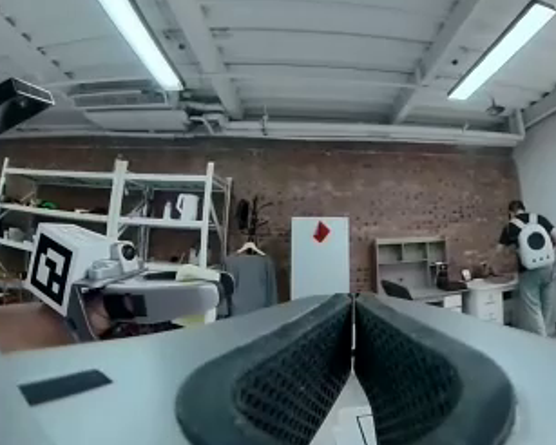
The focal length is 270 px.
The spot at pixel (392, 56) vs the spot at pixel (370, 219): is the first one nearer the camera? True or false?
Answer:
True.
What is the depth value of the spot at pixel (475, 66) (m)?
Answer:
1.44
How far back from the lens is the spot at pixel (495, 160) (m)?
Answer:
2.94
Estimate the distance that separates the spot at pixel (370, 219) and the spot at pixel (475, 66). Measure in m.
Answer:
2.04
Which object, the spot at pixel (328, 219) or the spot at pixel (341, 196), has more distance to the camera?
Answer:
spot at pixel (341, 196)
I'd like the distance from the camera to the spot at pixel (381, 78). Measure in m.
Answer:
2.35
